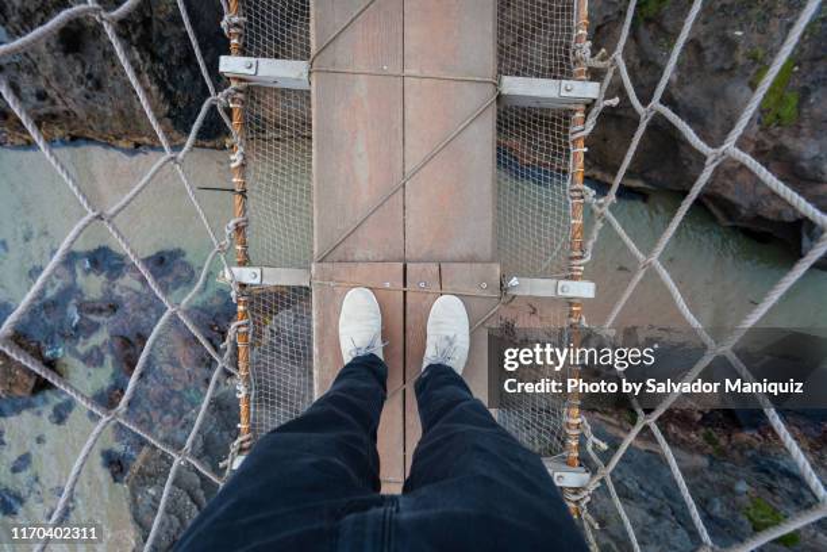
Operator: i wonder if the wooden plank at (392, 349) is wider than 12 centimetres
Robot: yep
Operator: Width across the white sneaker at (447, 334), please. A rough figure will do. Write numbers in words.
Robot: ten centimetres
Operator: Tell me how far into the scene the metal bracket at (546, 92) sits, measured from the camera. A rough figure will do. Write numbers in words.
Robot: one hundred thirty-five centimetres
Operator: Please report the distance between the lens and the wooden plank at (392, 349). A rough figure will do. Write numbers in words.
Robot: one hundred thirty-one centimetres
